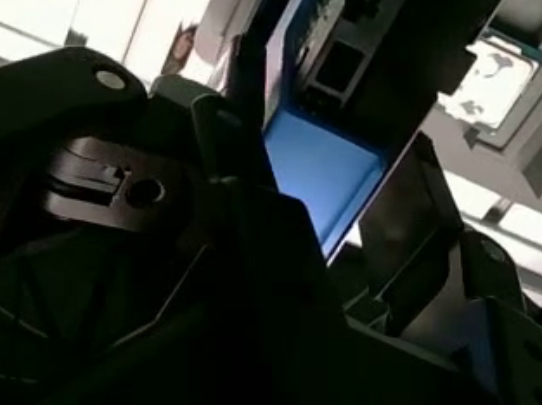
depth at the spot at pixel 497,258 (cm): 12.2
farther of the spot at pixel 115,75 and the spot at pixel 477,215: spot at pixel 477,215
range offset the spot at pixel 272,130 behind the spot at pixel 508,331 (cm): 2.1
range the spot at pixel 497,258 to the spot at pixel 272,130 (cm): 4.6
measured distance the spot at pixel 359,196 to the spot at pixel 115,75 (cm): 4.7
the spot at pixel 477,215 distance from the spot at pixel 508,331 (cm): 22.8
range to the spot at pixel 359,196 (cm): 12.3
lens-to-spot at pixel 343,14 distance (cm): 10.9
